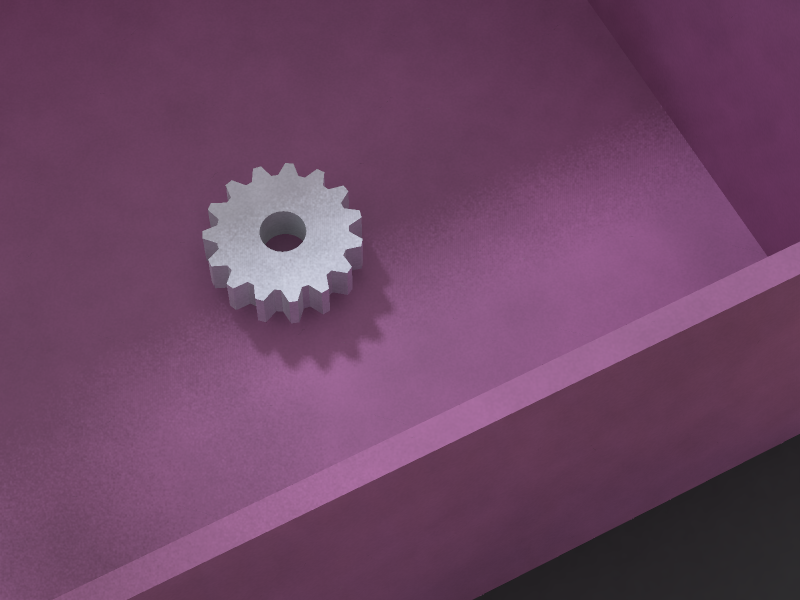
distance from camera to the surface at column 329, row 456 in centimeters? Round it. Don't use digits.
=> Fifty-two centimetres
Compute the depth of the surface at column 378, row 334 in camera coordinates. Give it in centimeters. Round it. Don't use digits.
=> Fifty-four centimetres
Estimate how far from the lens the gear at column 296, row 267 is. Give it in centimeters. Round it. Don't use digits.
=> Fifty-three centimetres
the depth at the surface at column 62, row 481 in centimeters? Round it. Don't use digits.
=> Fifty-one centimetres
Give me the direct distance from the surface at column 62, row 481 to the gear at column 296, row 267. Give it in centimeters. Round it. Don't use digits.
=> Nine centimetres
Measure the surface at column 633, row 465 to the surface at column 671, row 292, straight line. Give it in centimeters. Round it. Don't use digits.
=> Nine centimetres
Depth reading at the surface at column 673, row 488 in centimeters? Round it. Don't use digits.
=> Fifty-one centimetres
